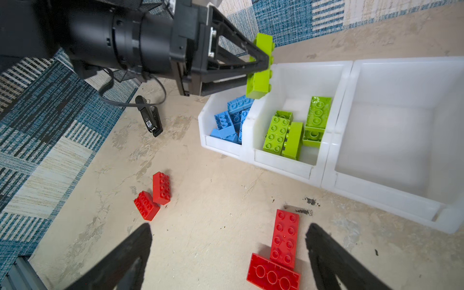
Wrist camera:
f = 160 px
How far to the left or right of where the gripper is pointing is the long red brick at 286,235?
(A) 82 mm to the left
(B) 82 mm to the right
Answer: B
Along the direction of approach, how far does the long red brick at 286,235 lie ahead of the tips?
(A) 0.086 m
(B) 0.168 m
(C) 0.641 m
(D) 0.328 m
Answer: A
